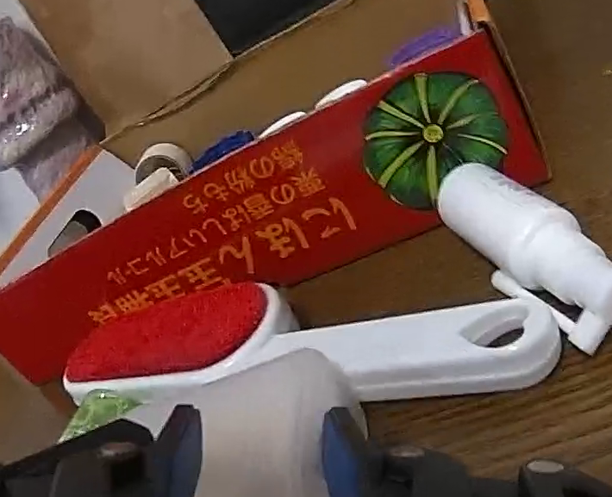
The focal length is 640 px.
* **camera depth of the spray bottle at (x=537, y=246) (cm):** 19
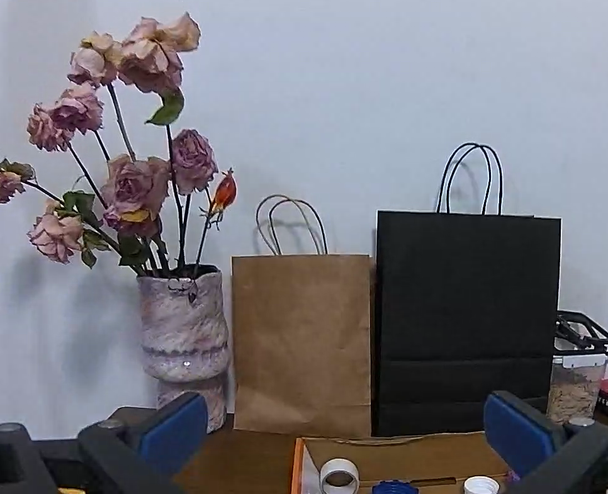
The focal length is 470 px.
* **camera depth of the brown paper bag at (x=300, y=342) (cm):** 67
